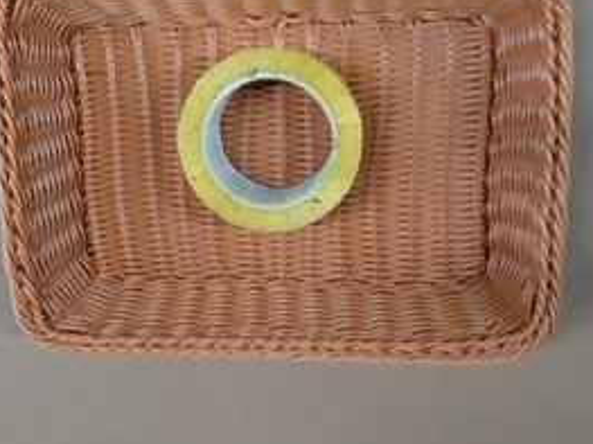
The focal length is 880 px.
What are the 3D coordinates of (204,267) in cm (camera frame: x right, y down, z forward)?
(-6.4, 3.1, 60.2)

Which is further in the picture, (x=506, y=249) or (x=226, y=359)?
(x=226, y=359)

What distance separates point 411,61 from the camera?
564mm

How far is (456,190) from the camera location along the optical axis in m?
0.580

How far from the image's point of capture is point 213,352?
21.80 inches

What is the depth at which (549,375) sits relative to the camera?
60.4 cm

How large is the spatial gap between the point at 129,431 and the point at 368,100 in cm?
29.2

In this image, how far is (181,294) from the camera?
593 millimetres

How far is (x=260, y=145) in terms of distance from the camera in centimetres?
58.3

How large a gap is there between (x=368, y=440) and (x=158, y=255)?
198 mm

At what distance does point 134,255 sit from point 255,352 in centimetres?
11.8

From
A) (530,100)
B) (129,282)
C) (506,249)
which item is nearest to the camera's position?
(530,100)

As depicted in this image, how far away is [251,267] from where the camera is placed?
1.968ft

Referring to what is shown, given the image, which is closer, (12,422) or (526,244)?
(526,244)

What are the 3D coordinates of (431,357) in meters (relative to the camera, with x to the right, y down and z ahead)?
(0.084, 0.084, 0.547)

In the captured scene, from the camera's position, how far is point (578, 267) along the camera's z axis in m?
0.589

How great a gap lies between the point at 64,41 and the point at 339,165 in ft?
0.658

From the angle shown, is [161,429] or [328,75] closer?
[328,75]

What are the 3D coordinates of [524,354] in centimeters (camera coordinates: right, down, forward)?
(14.0, 8.2, 54.1)

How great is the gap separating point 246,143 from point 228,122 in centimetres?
1.8

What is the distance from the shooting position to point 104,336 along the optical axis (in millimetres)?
561

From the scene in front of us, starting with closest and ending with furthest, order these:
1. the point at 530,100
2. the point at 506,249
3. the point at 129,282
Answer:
the point at 530,100, the point at 506,249, the point at 129,282

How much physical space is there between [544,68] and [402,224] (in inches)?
5.46
